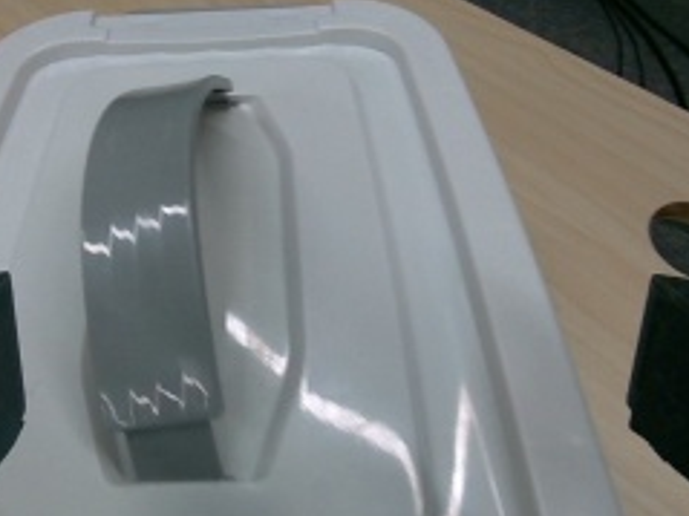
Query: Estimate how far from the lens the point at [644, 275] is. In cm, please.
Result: About 34.4cm.
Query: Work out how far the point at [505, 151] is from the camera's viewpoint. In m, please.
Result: That's 0.379m.
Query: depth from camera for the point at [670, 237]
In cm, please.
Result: Estimated at 37.0cm.
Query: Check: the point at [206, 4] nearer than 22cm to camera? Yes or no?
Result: no
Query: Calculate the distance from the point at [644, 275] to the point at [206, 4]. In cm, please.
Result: Looks like 32.2cm.
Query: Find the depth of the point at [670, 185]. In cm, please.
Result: Its depth is about 37.4cm.
